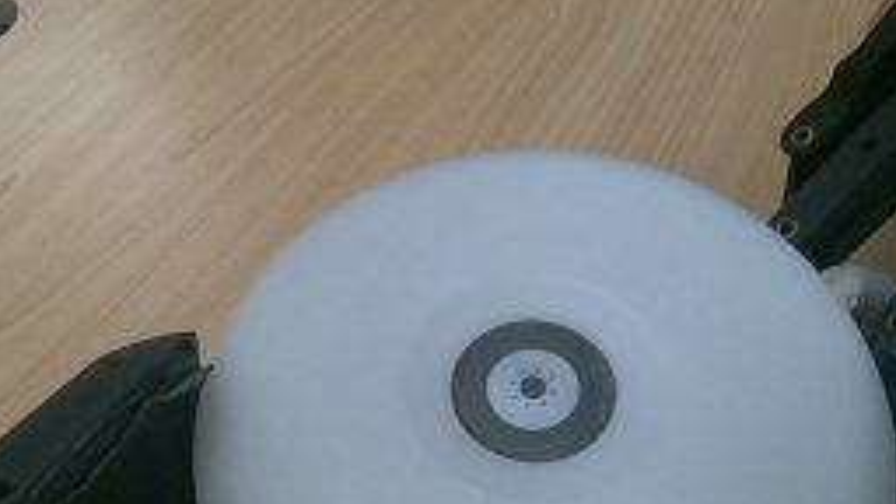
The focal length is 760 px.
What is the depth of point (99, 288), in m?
0.259
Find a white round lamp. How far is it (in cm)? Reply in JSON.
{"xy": [547, 456], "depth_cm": 7.5}
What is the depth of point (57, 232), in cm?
27.5
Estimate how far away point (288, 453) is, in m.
0.077
